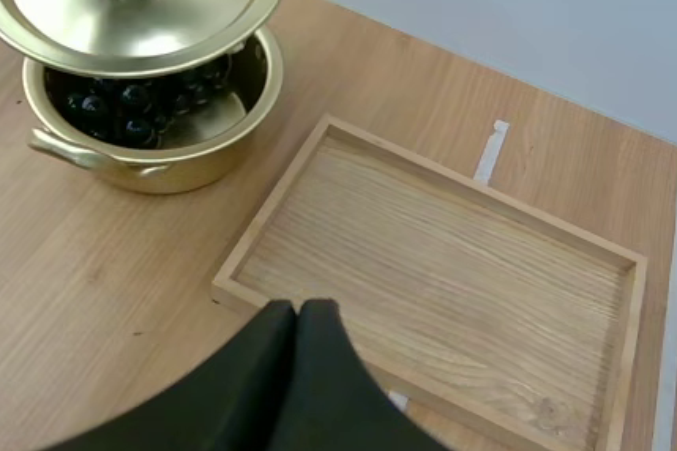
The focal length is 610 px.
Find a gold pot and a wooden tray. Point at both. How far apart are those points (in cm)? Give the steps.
Gold pot: at (205, 145), depth ≈ 37.7 cm
Wooden tray: at (489, 311), depth ≈ 40.9 cm
Offset in the image plane ≈ 21.2 cm
Depth offset = 40.9 − 37.7 = 3.2 cm
Distance = √(offset in the image plane² + depth offset²) = √(21.2² + 3.2²) = 21.4 cm
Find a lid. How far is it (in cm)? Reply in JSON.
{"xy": [87, 16], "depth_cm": 32.2}
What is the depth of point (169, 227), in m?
0.415
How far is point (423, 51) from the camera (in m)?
0.560
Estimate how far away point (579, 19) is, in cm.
49.0
